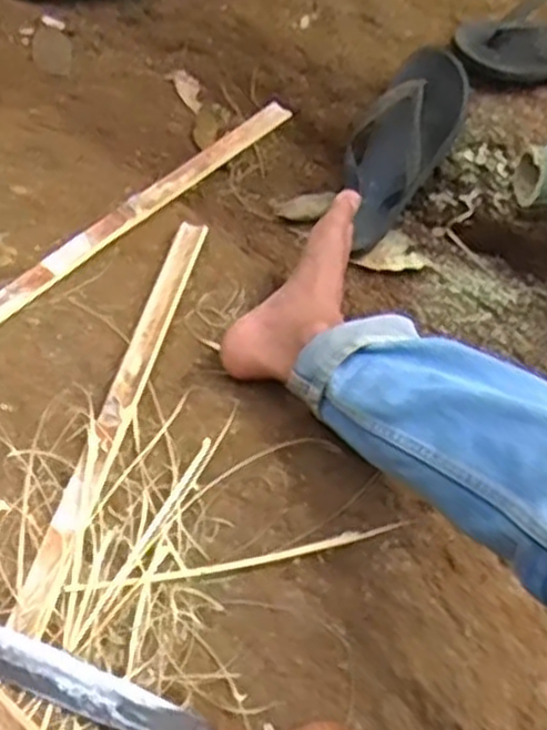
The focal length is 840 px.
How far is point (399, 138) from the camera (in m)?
0.991
